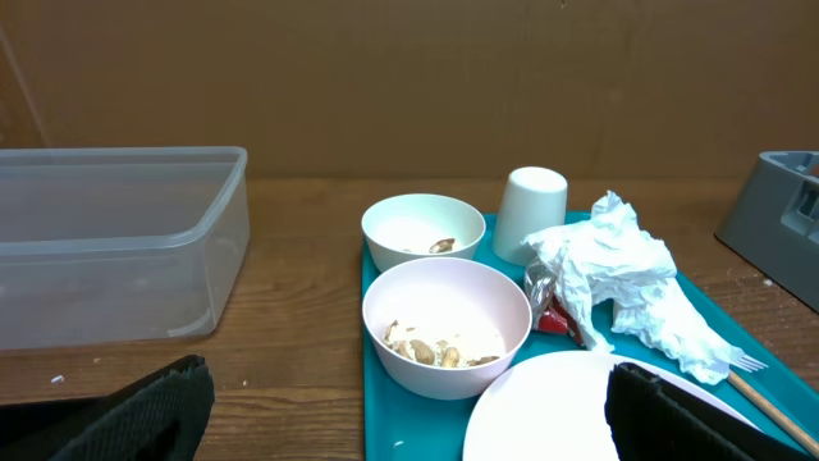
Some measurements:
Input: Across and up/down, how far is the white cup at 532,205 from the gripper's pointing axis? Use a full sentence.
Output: To center the white cup at 532,205 on the tool axis, the gripper moves 11.5 centimetres to the right and 7.9 centimetres down.
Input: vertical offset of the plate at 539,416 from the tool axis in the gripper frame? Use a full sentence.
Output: The TCP, moving up or down in gripper coordinates to center on the plate at 539,416, needs to go 15.0 centimetres down.
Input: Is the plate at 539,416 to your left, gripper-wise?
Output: no
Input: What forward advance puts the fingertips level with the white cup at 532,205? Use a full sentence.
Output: The axial distance from the jaws to the white cup at 532,205 is 29.3 centimetres.
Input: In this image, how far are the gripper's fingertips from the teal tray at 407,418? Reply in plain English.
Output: Straight-line range from the fingertips to the teal tray at 407,418: 19.3 centimetres.
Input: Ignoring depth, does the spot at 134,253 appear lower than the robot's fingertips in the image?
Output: No.
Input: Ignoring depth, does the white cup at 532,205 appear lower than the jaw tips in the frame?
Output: No.
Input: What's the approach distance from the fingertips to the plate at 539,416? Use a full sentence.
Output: The remaining forward travel before the fingers are even with the plate at 539,416 is 11.5 centimetres.
